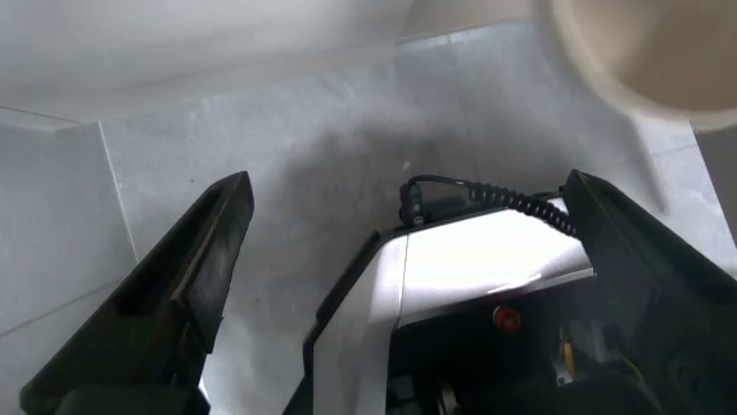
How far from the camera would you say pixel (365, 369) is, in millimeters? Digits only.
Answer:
462
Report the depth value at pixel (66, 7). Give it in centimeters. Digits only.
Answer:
26.4
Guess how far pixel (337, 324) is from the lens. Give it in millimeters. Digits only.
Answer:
459
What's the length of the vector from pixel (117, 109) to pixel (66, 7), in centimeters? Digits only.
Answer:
29.7
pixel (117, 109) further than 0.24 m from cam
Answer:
Yes.
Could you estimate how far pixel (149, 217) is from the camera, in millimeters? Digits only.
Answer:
650
